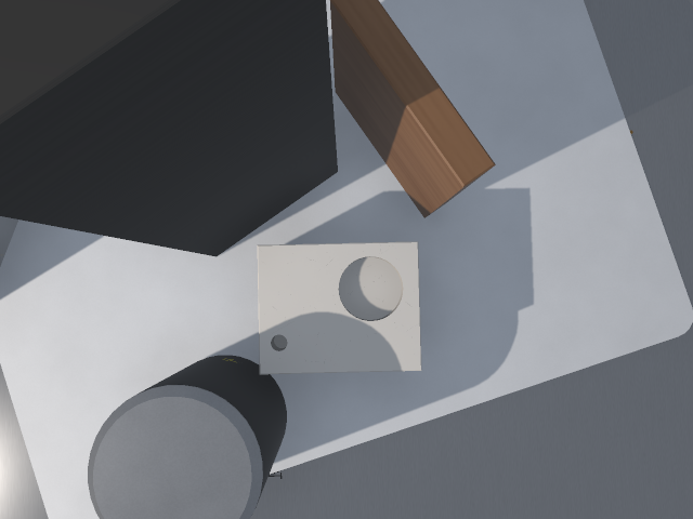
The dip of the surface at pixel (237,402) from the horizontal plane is 89 degrees.
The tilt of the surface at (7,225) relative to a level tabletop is 90 degrees.
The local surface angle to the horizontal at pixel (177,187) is 90 degrees.
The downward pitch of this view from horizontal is 88 degrees.
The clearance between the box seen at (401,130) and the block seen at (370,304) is 0.02 m.
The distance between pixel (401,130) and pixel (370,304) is 0.09 m.
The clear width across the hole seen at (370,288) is 0.03 m.
